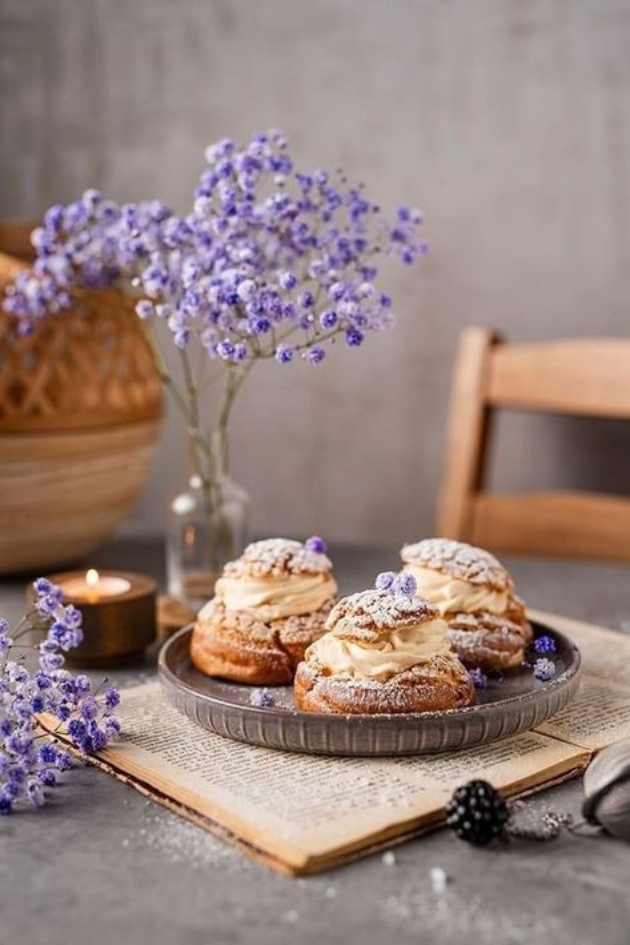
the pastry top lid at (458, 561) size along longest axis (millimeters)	57
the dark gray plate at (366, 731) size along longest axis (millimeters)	172
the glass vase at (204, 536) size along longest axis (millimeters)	76
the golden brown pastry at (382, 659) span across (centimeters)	7
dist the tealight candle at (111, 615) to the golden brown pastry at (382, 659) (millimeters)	198
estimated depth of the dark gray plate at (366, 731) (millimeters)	853
